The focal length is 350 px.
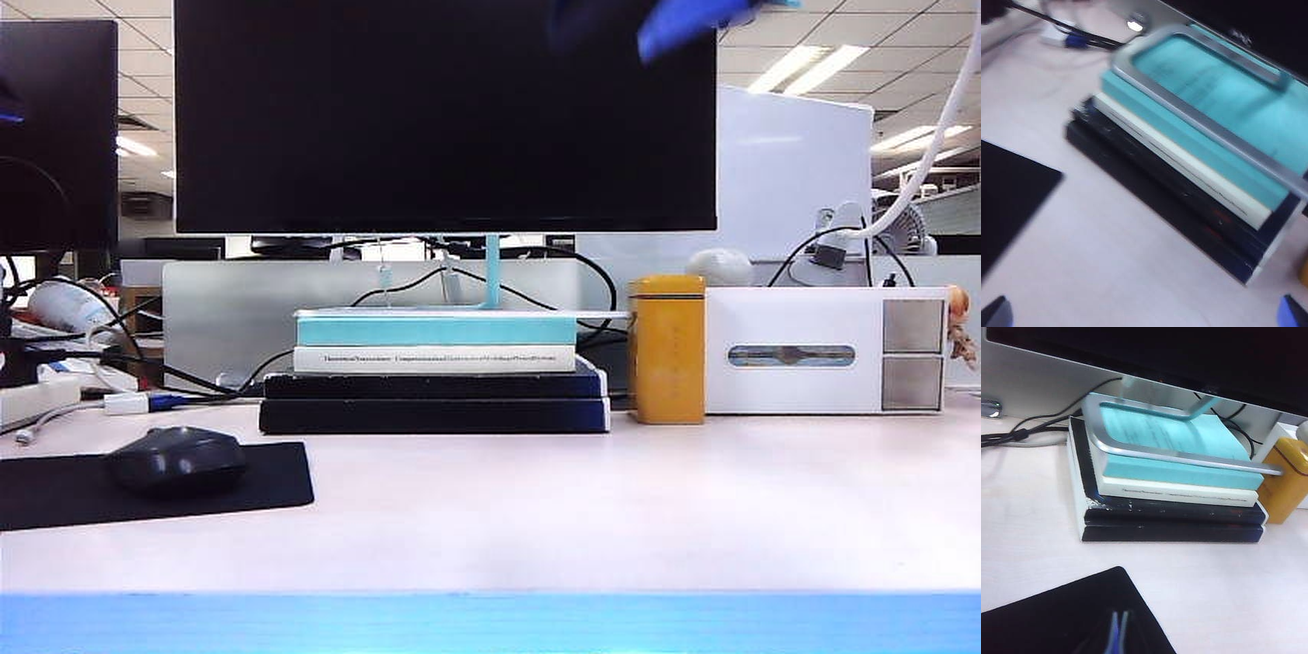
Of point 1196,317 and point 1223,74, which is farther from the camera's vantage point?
point 1223,74

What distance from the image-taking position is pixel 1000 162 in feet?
1.462

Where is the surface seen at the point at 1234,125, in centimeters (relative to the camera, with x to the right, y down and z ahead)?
(9.8, -4.2, 37.7)

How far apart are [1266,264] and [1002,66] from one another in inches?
18.55

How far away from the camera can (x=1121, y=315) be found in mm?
343

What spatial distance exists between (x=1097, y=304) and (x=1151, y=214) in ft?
0.377

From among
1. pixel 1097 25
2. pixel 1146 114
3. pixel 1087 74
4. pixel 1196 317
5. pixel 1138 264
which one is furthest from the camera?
pixel 1097 25

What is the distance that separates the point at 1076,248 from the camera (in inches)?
15.09

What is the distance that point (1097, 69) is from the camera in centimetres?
57.6

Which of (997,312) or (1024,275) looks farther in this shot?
(1024,275)

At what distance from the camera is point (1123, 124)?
1.393 ft

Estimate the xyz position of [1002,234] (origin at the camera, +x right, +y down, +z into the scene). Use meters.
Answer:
(-0.147, 0.074, 0.386)

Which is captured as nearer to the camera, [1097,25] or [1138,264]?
[1138,264]

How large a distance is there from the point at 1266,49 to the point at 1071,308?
0.304 m

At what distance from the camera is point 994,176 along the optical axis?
1.419 ft

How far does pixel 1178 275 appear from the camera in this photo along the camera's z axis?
0.370m

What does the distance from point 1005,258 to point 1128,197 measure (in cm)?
14.2

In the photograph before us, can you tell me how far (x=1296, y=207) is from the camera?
37.6 cm

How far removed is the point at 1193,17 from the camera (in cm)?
35.9

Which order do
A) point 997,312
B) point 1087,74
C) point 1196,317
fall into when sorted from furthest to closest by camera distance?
1. point 1087,74
2. point 1196,317
3. point 997,312

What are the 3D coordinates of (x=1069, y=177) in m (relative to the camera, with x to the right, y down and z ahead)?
(-0.090, 0.017, 0.441)

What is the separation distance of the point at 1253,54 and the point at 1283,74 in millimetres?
95

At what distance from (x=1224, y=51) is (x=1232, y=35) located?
11.9cm
